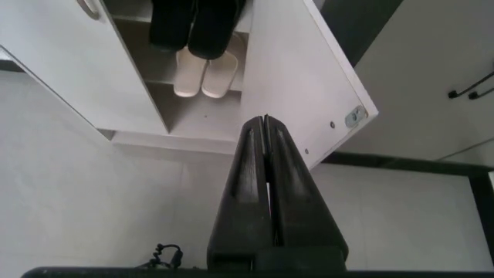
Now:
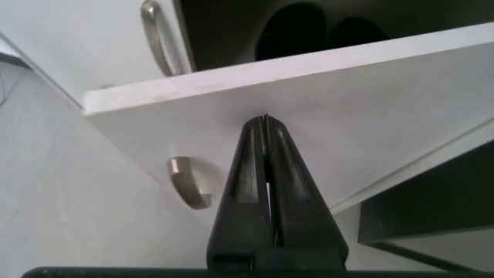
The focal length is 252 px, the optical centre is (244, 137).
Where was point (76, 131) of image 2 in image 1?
[19, 112]
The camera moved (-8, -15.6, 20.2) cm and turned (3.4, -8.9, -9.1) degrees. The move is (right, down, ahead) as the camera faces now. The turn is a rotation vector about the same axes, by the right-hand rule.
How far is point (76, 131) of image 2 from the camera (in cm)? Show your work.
In image 1: (19, 112)
Lens distortion: small
With the camera's turn undone = (19, 112) rotated by (-3.4, 8.9, 9.1) degrees = (87, 101)
Parallax in y = 101 - 131 = -30 px
Pixels from centre = 101 - 137 = -36 px
Depth = (focal length * move down - pixels from centre * move ahead) / parallax = (252 * (-15.6) - (-36) * 20.2) / (-30) = (-3931.2 - (-727.2)) / (-30) = -3204 / (-30) = 106.8 cm
